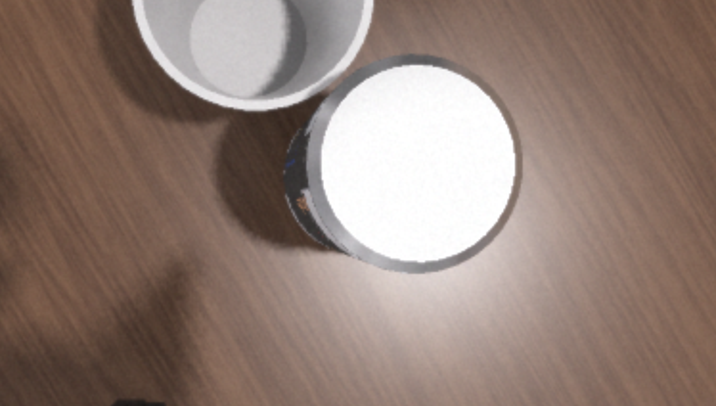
The estimated depth of the can near column 406, row 165 from the camera is 10.7 inches.
From the lens, point column 154, row 385 is about 15.0 inches away.
Between point column 79, row 211 and point column 481, row 192, the object deeper in the scene is point column 79, row 211.
From the lens, point column 81, row 355 is about 14.8 inches away.
